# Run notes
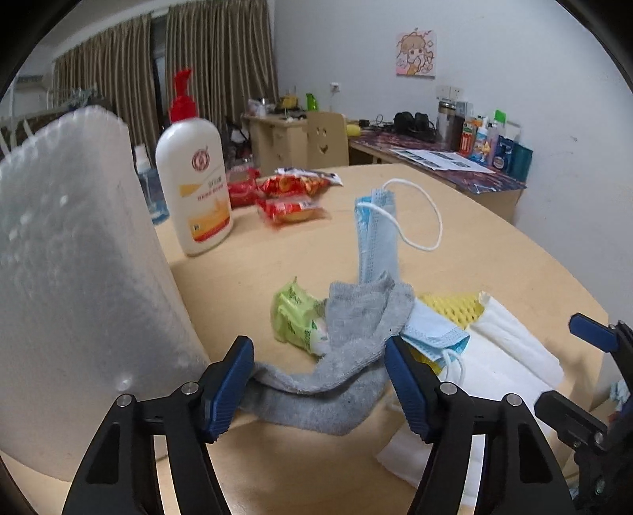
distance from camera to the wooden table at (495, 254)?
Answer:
26.5cm
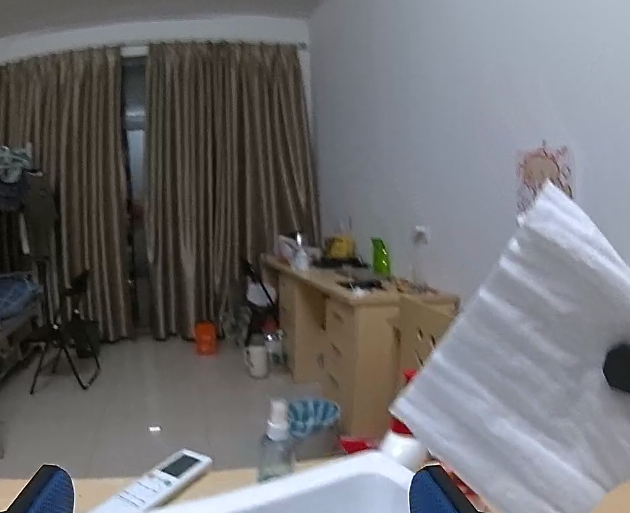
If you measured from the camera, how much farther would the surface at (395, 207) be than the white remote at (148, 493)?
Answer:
210.1cm
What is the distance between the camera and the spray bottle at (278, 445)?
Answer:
40.8cm
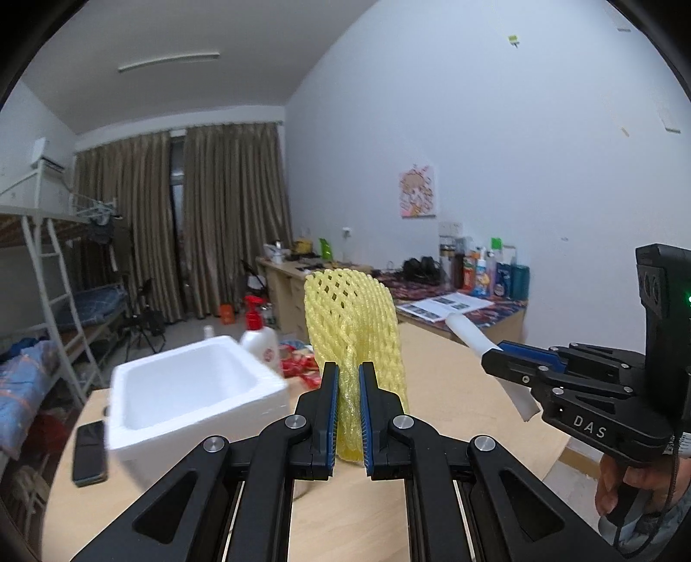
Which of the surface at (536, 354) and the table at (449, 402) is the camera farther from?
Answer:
The table at (449, 402)
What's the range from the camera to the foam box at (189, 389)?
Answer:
29.5cm
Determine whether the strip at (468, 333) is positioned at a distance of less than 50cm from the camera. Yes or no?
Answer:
Yes
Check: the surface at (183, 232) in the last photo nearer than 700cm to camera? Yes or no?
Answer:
Yes
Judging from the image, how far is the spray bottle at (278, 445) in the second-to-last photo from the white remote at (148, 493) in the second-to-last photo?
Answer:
16.1cm
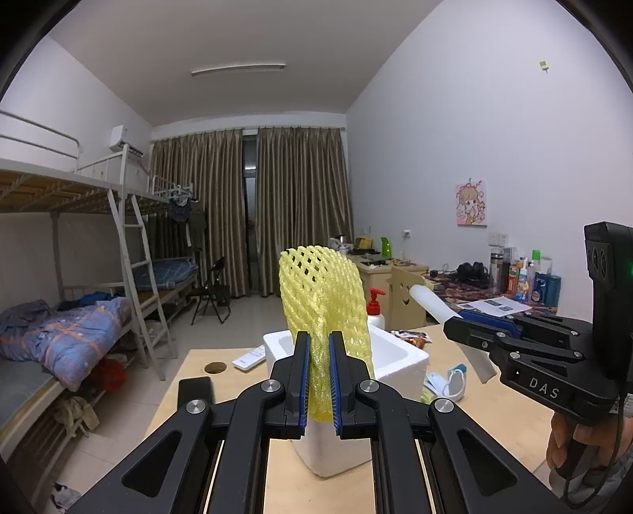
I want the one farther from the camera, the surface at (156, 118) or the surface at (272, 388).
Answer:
The surface at (156, 118)
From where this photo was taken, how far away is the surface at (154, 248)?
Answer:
327.9cm
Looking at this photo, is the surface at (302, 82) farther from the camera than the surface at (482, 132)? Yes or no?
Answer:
Yes
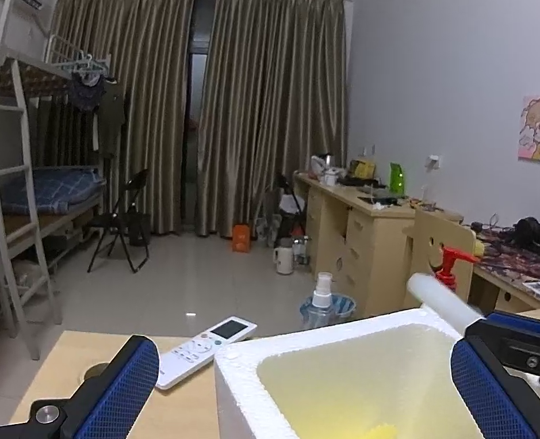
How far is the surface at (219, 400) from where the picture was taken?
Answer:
18.8cm
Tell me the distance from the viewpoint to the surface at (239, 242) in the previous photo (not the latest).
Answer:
357.2cm
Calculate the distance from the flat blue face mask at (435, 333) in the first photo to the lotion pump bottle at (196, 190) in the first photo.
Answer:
23.9cm
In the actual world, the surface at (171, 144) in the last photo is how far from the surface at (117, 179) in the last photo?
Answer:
65.7cm
